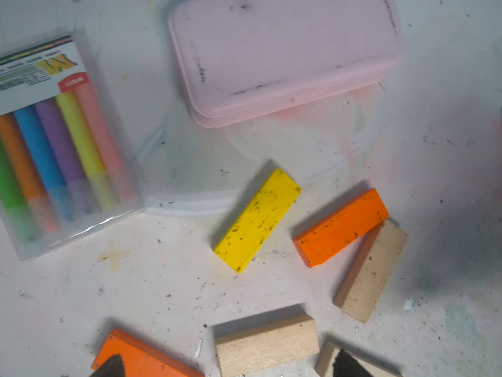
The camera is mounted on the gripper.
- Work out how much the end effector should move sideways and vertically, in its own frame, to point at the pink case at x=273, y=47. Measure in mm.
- right: 36 mm, then up: 114 mm
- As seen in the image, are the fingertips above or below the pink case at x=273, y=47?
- below
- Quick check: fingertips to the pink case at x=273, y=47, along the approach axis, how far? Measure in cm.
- 17.2 cm
